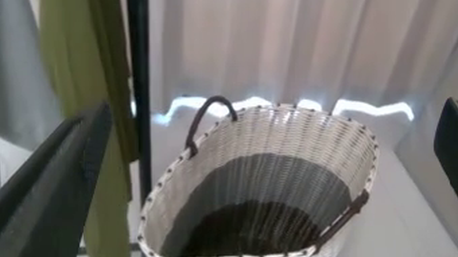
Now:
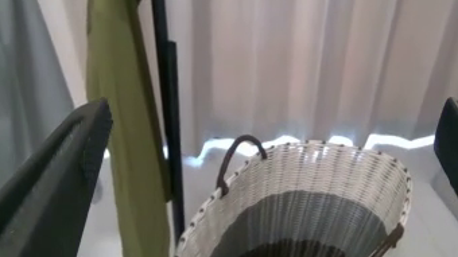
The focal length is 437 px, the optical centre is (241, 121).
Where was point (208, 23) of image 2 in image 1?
out of view
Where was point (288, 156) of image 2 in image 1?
[259, 119]
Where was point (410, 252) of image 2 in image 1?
[370, 215]
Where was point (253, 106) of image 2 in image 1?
[225, 66]
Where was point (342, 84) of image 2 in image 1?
[315, 47]
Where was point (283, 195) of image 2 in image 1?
[251, 158]
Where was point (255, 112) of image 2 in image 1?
[226, 71]
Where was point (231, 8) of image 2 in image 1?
out of view
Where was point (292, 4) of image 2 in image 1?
out of view
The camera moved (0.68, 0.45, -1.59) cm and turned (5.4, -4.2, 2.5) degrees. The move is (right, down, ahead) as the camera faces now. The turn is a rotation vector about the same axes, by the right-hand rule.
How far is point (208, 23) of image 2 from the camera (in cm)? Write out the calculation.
Match in image 1: out of view, so can't triangulate
Estimated depth ≈ 135.1 cm
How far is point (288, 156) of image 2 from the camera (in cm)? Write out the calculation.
Match in image 1: (259, 119)
Lens distortion: small
Without the rotation = (259, 119) rotated by (-5.4, 4.2, -2.5) degrees = (292, 159)
Shift in x = 292 − 288 = 4 px, too small to triangulate
Estimated depth ≈ 93.6 cm
